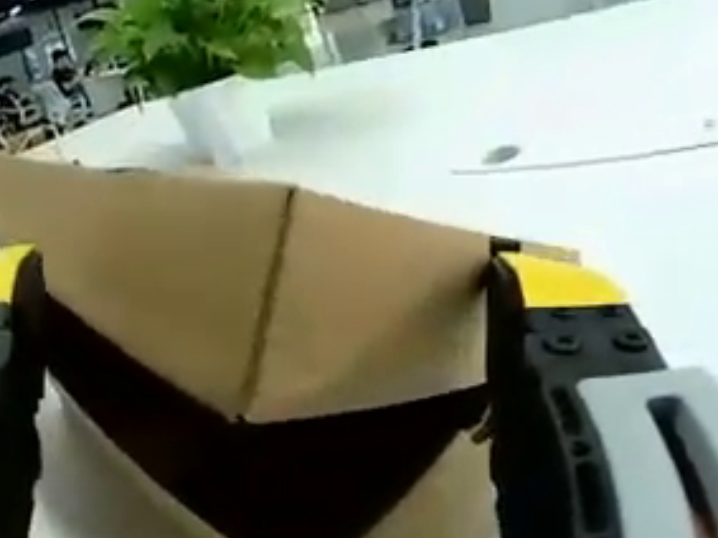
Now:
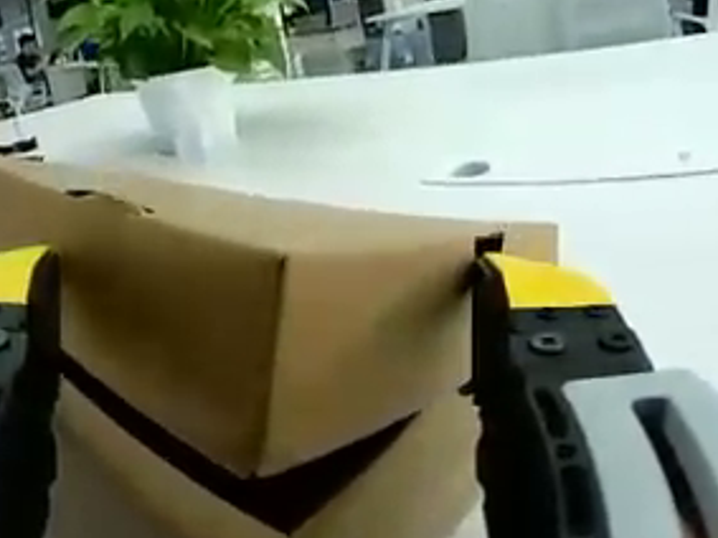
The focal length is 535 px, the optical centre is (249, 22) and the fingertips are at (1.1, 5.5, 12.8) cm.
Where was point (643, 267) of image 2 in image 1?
[665, 255]
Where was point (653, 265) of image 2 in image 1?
[676, 252]
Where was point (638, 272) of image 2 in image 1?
[659, 262]
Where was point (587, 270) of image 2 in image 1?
[603, 268]
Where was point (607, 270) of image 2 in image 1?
[631, 259]
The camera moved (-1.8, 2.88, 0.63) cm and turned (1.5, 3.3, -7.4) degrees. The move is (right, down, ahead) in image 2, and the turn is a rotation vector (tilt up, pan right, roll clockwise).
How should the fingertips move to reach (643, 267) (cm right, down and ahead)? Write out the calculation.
Same point in image 1: (665, 255)
Lens distortion: large, but it mostly cancels out here
Without the rotation = (665, 255) rotated by (-1.5, -3.3, 7.4) degrees = (590, 311)
Shift in x = 590 - 643 = -53 px
Pixels from centre = 590 - 249 = 341 px
Depth = (focal length · move right - pixels from centre · move ahead) / shift = (535 · (-1.8) - 341 · 0.63) / (-53) = (-963 - 214.83) / (-53) = -1177.83 / (-53) = 22.2 cm
Right of the camera ≈ 22.8 cm
Down from the camera ≈ 14.2 cm
From the fingertips = (right, down, depth) - fingertips = (22.8, 14.2, 22.2) - (1.1, 5.5, 12.8) = (21.7, 8.7, 9.4) cm
Between the fingers? no
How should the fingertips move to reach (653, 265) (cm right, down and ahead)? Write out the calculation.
Same point in image 1: (676, 252)
Lens distortion: large, but it mostly cancels out here
Without the rotation = (676, 252) rotated by (-1.5, -3.3, 7.4) degrees = (600, 309)
Shift in x = 600 - 653 = -53 px
Pixels from centre = 600 - 249 = 351 px
Depth = (focal length · move right - pixels from centre · move ahead) / shift = (535 · (-1.8) - 351 · 0.63) / (-53) = (-963 - 221.13) / (-53) = -1184.13 / (-53) = 22.3 cm
Right of the camera ≈ 23.8 cm
Down from the camera ≈ 14.3 cm
From the fingertips = (right, down, depth) - fingertips = (23.8, 14.3, 22.3) - (1.1, 5.5, 12.8) = (22.7, 8.8, 9.5) cm
Between the fingers? no
